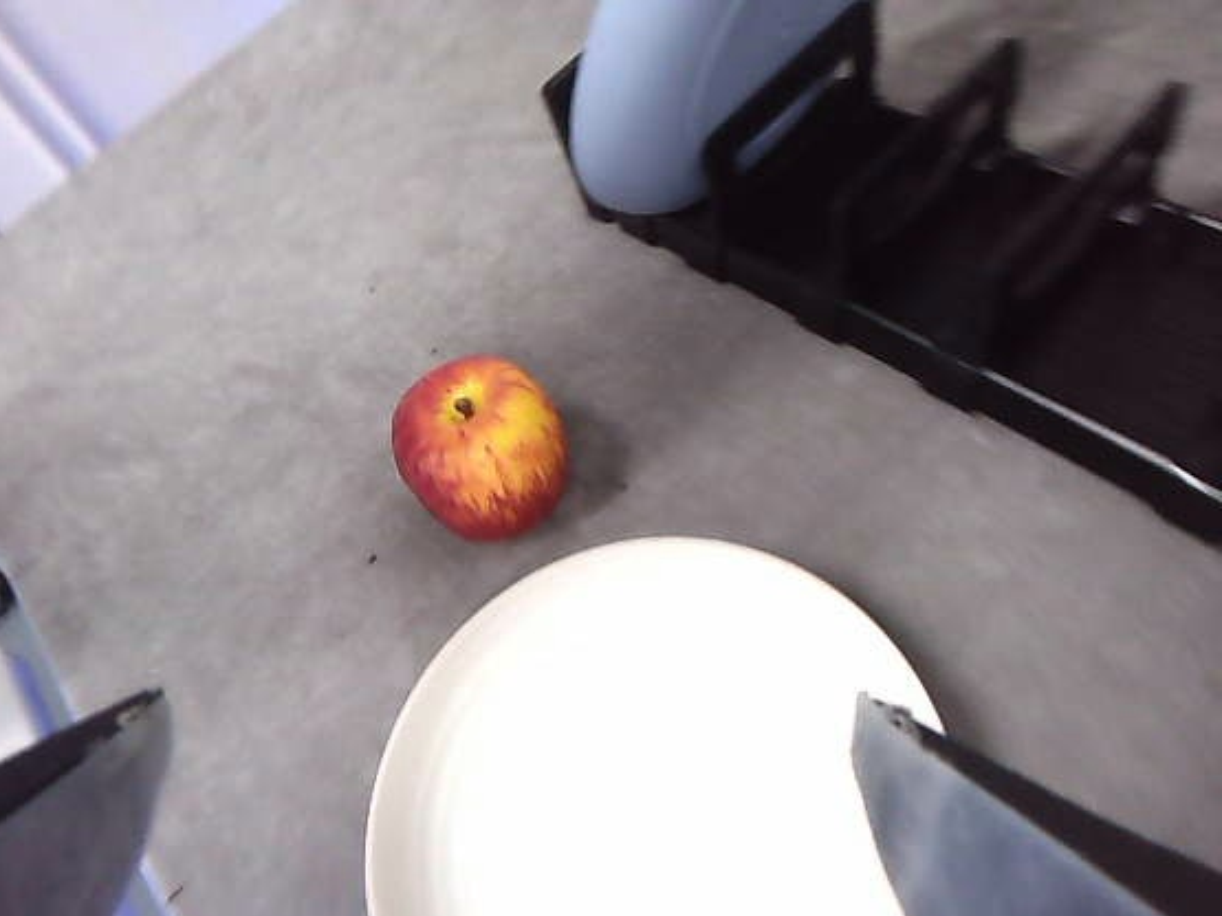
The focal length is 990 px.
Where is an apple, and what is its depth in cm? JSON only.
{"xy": [481, 448], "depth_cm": 38.9}
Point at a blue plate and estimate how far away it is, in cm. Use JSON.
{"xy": [694, 78], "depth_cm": 37.0}
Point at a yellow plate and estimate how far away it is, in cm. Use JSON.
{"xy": [650, 771], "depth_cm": 36.2}
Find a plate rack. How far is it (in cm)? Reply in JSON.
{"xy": [1046, 287], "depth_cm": 38.3}
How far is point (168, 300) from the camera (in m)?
0.618
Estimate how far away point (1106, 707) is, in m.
0.323
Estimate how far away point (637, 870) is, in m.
0.346
